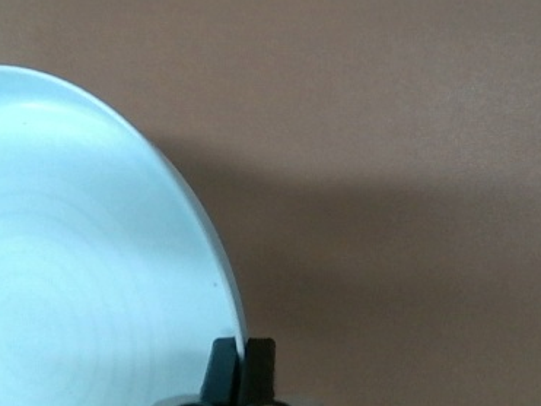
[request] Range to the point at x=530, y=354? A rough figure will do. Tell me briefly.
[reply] In camera coordinates, the point at x=530, y=354 has a depth of 33 centimeters.
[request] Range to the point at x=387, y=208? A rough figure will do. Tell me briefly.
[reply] In camera coordinates, the point at x=387, y=208 has a depth of 34 centimeters.
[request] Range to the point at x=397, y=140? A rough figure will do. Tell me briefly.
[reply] In camera coordinates, the point at x=397, y=140 has a depth of 33 centimeters.
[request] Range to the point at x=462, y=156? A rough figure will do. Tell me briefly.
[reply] In camera coordinates, the point at x=462, y=156 has a depth of 32 centimeters.
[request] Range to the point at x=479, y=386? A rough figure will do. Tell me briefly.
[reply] In camera coordinates, the point at x=479, y=386 has a depth of 33 centimeters.
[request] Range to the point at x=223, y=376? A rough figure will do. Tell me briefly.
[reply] In camera coordinates, the point at x=223, y=376 has a depth of 14 centimeters.
